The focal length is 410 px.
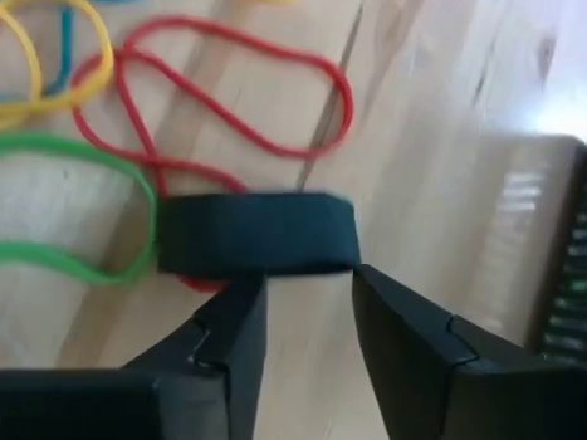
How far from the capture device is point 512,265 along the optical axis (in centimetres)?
15.8

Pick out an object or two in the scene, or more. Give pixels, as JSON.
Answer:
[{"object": "red band", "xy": [226, 92]}]

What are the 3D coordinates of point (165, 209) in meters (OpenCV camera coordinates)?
(-0.034, -0.003, 0.108)

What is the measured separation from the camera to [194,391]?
0.122 ft

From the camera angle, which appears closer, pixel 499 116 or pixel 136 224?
pixel 136 224

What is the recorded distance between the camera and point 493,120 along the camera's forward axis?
15.9 cm

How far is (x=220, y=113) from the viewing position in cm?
11.7

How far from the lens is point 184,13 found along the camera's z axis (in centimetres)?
11.6

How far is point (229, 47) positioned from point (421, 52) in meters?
0.071

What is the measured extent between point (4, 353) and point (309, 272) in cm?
7.7

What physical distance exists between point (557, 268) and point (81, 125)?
17.3cm

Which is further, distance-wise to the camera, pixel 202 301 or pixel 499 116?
pixel 499 116

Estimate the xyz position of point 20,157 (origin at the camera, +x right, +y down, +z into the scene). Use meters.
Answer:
(-0.067, -0.015, 0.098)

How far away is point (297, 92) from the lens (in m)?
0.128

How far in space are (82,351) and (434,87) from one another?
0.458 feet

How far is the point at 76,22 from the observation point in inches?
4.08

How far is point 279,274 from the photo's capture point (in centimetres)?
10.7

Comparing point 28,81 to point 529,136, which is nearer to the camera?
point 28,81
